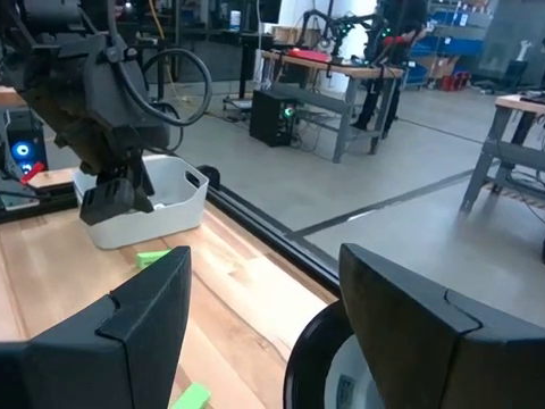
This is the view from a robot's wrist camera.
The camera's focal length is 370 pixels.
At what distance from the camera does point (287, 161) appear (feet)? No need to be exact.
11 ft
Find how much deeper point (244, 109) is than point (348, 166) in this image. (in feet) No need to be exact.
3 ft
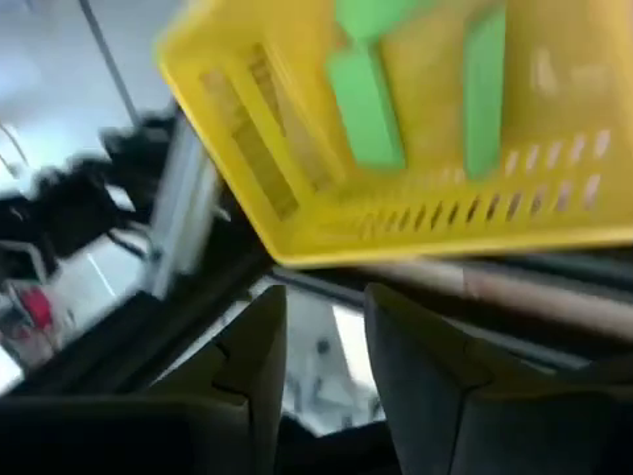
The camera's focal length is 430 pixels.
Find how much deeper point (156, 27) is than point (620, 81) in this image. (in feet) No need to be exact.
4 ft
